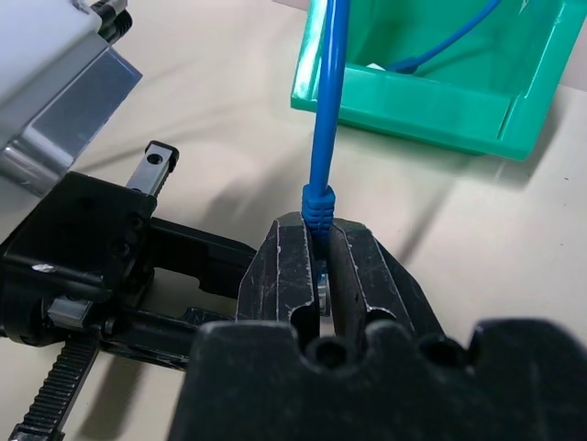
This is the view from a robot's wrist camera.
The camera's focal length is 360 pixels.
What is the distance between the camera and the surface at (276, 84)? Report lengths in mm. Just the number. Answer: 228
Which one is more in the foreground, the surface at (498, 114) or the surface at (189, 69)? Answer: surface at (498, 114)
Determine the additional camera distance of the surface at (215, 44) over the surface at (210, 157). Report lengths in mm. Just the number. Answer: 60
What's the depth to the surface at (448, 220)? Report lengths in mm. Just the number. Answer: 168
